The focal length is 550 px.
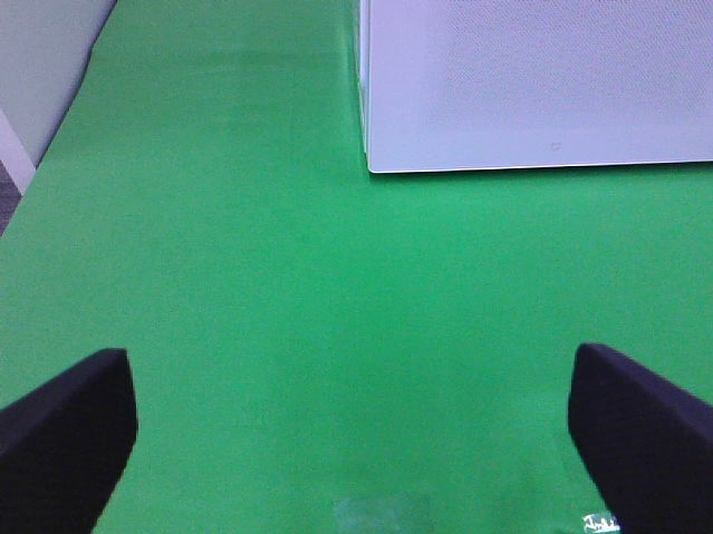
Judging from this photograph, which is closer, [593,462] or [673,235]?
[593,462]

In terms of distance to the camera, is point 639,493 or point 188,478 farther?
point 188,478

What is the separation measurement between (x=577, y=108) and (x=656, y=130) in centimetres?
8.5

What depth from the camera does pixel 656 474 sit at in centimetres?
9.4

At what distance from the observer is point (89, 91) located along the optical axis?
65.5cm

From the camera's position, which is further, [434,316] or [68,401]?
[434,316]

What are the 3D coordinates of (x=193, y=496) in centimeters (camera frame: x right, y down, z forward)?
(-9.9, 14.0, 34.5)

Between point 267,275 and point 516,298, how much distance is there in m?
0.202

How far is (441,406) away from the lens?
37.8 cm

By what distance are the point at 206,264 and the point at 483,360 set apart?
0.784 ft

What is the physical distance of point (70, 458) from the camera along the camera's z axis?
0.097 metres

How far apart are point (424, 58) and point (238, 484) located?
1.114 ft

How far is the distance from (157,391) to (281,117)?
0.339 m

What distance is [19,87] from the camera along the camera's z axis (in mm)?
553

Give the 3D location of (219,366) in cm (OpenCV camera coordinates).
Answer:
(-9.9, 7.2, 40.3)

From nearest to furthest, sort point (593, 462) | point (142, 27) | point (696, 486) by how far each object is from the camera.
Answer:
point (696, 486) → point (593, 462) → point (142, 27)

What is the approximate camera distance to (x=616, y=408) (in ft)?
0.343

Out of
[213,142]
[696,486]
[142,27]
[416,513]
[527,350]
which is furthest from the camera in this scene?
[142,27]

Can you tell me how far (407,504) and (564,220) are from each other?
28.4 cm

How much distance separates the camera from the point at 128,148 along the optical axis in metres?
0.581

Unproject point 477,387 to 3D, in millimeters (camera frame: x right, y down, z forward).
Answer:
(83, 83, 387)

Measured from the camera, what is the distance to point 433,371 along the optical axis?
395mm

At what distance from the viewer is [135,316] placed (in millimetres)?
435
